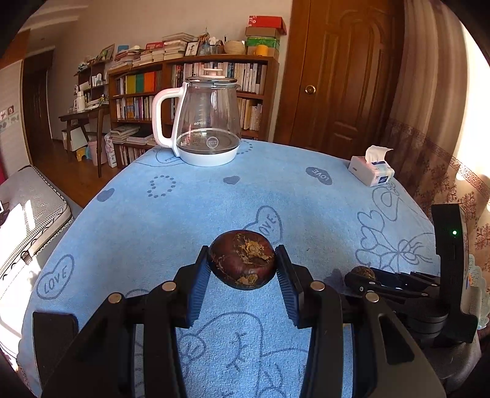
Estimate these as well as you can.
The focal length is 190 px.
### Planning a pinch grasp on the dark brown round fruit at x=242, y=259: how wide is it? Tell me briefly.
Looks like 1.5 inches.

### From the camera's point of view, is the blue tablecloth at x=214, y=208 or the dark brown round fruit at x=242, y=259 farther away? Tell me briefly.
The blue tablecloth is more distant.

